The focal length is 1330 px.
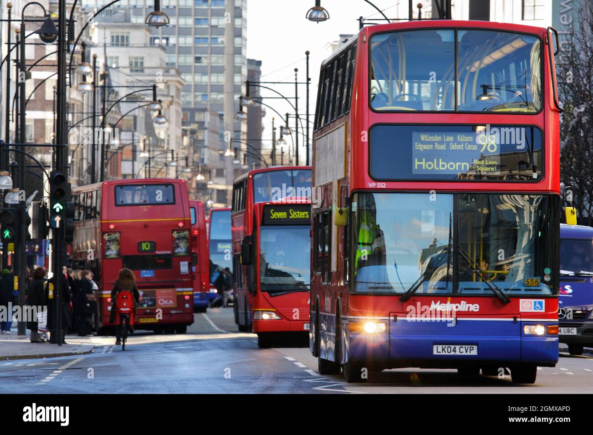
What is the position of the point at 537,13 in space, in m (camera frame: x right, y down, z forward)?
(9.84, -8.34, 54.22)

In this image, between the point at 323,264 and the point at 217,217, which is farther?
the point at 217,217

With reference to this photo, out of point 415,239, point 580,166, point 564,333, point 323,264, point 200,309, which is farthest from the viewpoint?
point 200,309

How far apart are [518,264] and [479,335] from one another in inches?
37.9

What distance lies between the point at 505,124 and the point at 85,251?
25.0 meters

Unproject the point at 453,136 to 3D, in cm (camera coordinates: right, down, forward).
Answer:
(189, -98, 1595)

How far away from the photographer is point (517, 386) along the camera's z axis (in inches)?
645

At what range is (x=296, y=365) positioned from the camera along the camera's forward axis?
21.6 metres

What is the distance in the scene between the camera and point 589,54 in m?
36.9

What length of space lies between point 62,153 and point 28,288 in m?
10.5

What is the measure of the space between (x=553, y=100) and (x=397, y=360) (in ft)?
12.1

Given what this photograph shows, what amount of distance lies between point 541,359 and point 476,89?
11.0ft

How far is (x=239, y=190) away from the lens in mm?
35625

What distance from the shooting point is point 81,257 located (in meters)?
40.1

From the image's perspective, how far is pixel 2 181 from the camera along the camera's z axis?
34188mm

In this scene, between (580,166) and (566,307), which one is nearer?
(566,307)

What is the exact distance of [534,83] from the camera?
16188 millimetres

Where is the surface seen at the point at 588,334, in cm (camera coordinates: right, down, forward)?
(568, 228, 2586)

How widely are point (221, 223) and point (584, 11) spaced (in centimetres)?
2749

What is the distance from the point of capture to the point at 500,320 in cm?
1578

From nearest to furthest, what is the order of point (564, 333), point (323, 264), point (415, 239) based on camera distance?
point (415, 239) → point (323, 264) → point (564, 333)

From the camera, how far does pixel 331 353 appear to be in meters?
17.8

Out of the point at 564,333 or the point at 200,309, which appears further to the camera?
the point at 200,309
